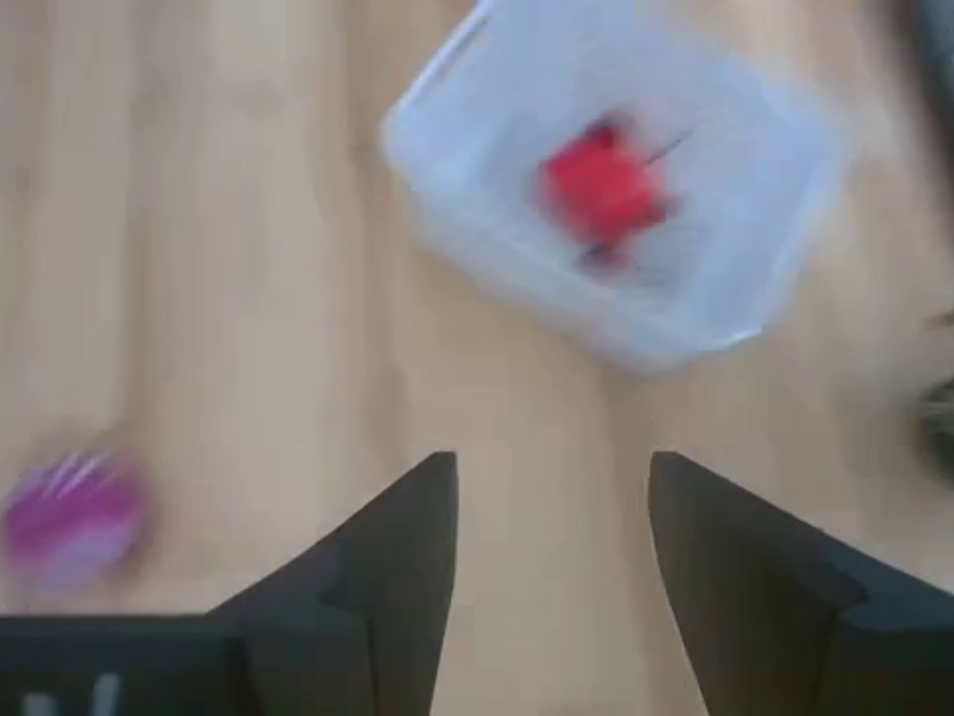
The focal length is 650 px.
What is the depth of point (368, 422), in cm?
33.5
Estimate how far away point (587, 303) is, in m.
0.320
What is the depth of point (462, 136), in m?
0.389
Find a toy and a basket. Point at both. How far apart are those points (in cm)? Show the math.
Toy: at (76, 510), depth ~ 26.9 cm
Basket: at (549, 62), depth ~ 38.4 cm
Difference in the image plane ~ 31.8 cm
Depth difference = 38.4 - 26.9 = 11.5 cm
Total distance = sqrt(difference in the image plane**2 + depth difference**2) = sqrt(31.8**2 + 11.5**2) = 33.8 cm
